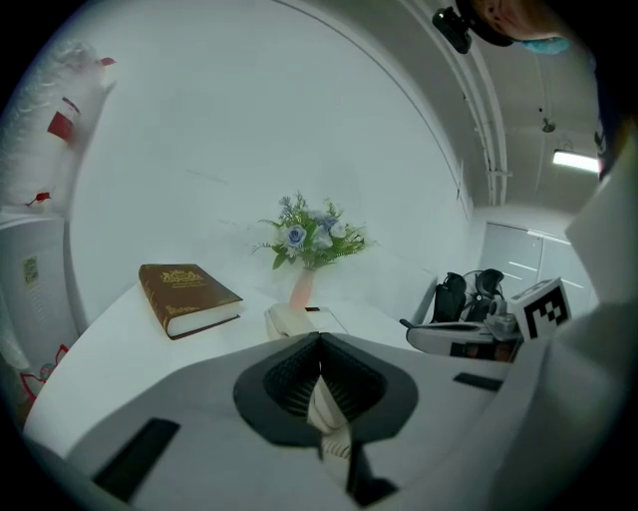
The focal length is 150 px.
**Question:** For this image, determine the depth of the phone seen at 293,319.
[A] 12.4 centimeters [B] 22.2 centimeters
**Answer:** B

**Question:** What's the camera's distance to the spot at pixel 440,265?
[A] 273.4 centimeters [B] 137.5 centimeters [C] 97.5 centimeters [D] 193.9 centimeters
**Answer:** B

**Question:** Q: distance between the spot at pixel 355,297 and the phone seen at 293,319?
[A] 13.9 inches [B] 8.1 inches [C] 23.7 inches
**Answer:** C

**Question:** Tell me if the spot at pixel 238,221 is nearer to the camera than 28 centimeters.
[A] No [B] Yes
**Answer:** A

